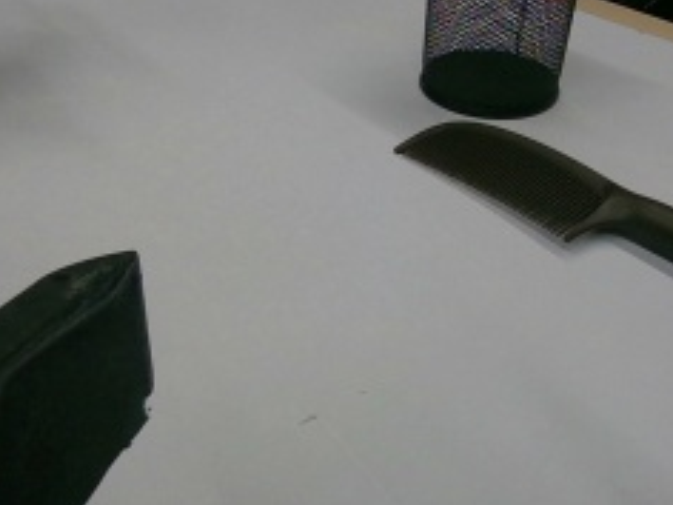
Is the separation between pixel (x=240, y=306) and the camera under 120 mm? nope
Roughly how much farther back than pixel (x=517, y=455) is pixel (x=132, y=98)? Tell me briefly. It's 181 mm farther away.
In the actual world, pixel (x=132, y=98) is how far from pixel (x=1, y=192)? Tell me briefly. Estimated: 99 mm.
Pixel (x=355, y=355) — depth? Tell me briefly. Roughly 214 mm.
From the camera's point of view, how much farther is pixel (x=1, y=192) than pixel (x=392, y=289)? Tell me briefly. Around 56 mm deeper.
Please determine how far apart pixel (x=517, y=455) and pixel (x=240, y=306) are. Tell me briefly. It comes to 110 mm.
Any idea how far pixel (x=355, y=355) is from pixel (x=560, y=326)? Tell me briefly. Roughly 75 mm in a straight line.
